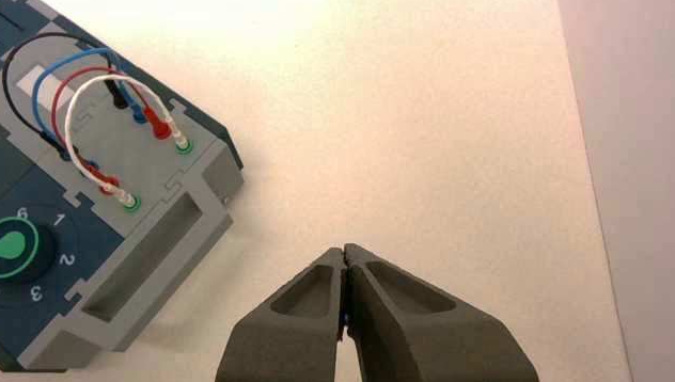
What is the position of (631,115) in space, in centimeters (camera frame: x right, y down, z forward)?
(22.9, -5.9, 36.1)

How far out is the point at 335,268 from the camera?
0.381 feet

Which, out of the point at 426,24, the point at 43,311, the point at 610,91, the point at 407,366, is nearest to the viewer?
the point at 407,366

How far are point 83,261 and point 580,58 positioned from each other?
45.8 cm

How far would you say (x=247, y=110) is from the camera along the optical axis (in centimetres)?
44.1

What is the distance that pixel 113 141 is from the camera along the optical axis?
1.107 feet

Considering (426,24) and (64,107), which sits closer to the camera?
(64,107)

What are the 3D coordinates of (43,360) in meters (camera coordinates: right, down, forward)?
(-0.194, 0.112, 0.291)

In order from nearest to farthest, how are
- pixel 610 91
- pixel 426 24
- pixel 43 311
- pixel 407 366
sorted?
pixel 407 366 < pixel 43 311 < pixel 610 91 < pixel 426 24

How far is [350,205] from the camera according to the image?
40.4 cm

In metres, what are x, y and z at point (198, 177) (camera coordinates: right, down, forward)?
(-0.101, -0.010, 0.323)

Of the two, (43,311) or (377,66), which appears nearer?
(43,311)

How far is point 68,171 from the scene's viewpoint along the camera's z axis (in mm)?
329

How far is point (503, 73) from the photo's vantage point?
0.45 meters

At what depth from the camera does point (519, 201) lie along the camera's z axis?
1.318 feet

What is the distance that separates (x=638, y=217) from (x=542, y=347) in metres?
0.12

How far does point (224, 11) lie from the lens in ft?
1.60

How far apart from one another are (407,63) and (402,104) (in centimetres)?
4.8

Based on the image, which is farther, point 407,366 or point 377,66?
point 377,66

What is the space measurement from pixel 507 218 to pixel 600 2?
0.21 m

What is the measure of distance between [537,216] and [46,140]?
397mm

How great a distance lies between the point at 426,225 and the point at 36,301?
0.30 meters

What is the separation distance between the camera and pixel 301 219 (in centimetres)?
40.0
